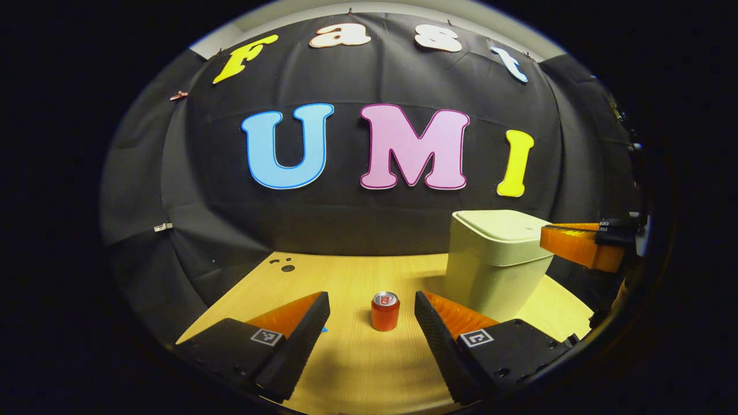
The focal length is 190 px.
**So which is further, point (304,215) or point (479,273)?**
point (304,215)

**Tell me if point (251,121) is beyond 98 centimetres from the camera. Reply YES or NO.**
NO

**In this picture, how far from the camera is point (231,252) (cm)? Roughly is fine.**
63

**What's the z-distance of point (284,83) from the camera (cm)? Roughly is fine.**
45

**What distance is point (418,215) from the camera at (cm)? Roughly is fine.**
63

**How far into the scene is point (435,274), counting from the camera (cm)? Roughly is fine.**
59

